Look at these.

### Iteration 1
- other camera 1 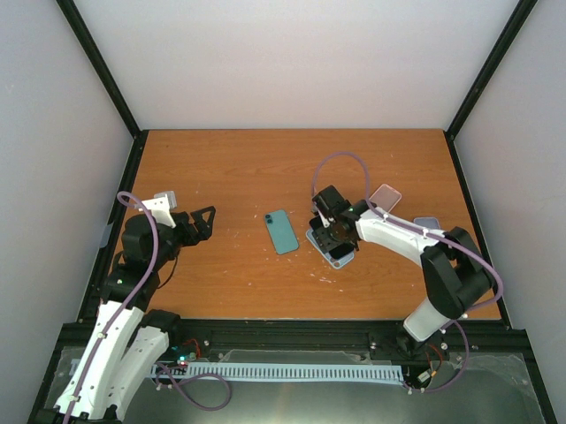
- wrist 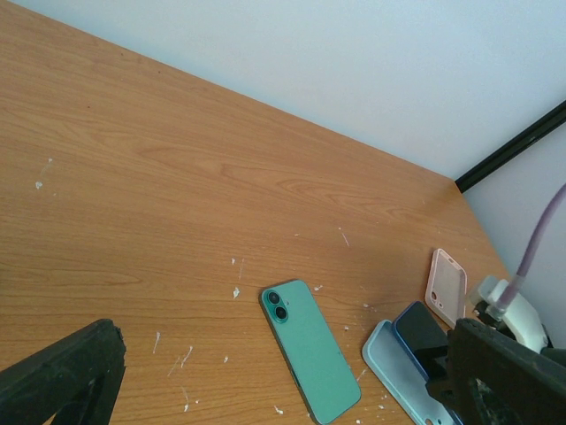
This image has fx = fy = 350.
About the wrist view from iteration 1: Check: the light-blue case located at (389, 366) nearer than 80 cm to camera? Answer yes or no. yes

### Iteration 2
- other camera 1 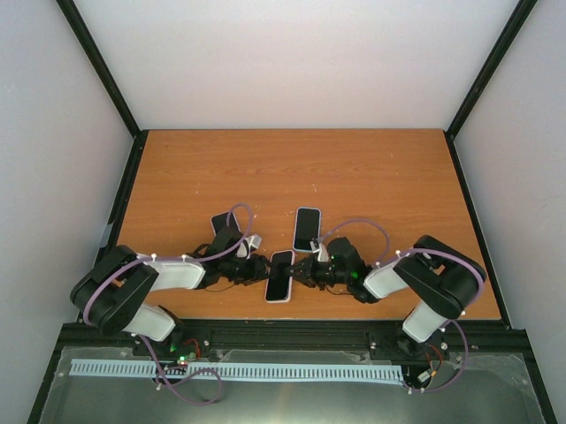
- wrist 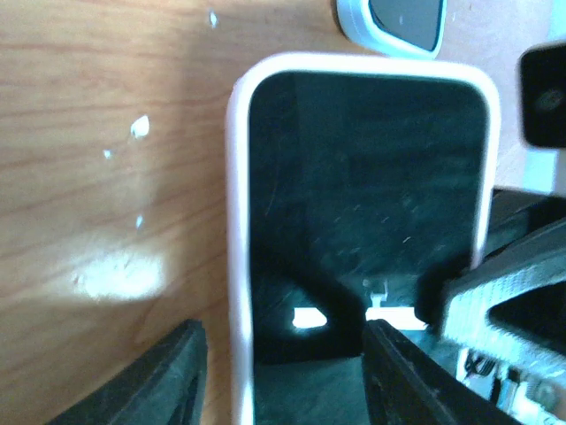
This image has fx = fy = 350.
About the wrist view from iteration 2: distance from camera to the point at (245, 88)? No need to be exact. 8 cm
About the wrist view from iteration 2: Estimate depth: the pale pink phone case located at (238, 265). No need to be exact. 8 cm

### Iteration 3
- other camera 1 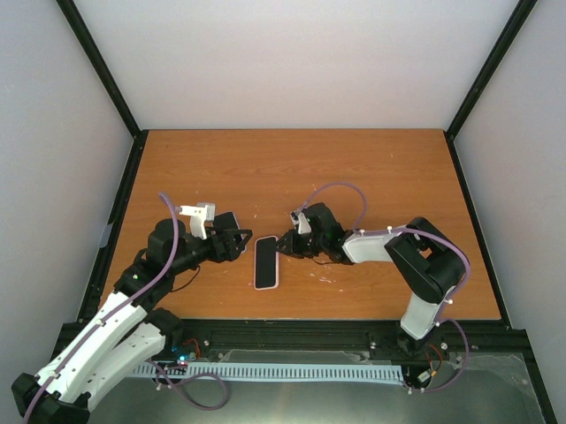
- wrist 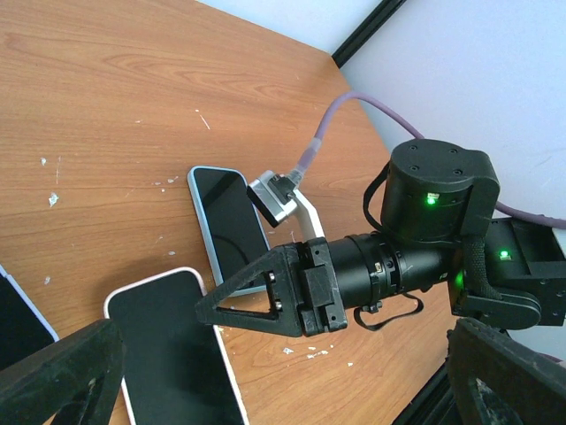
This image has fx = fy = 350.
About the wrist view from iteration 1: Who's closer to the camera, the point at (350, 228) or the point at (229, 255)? the point at (229, 255)
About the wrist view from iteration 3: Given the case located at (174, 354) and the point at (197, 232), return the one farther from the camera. the point at (197, 232)
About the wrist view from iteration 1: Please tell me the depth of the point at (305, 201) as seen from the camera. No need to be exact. 53 cm
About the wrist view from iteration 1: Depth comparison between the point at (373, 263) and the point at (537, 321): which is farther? the point at (373, 263)
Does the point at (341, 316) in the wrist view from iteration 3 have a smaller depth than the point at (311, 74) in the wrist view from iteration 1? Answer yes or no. yes
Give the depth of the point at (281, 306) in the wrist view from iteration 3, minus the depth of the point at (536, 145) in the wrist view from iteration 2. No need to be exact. 10 cm
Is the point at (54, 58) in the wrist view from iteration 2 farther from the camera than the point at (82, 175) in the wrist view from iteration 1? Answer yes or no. no
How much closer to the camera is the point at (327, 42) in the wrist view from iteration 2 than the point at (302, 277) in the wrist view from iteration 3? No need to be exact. 12 cm
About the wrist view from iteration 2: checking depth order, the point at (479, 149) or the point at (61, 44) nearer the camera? the point at (61, 44)
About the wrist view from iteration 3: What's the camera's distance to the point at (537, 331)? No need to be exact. 67 cm
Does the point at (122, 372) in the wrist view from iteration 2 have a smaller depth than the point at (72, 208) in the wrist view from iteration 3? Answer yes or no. yes
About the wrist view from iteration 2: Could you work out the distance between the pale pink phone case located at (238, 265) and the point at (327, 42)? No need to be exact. 8 cm
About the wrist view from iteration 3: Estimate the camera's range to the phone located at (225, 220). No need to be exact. 38 cm
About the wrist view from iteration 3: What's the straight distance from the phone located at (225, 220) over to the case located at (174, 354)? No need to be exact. 15 cm
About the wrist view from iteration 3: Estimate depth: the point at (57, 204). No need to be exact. 29 cm
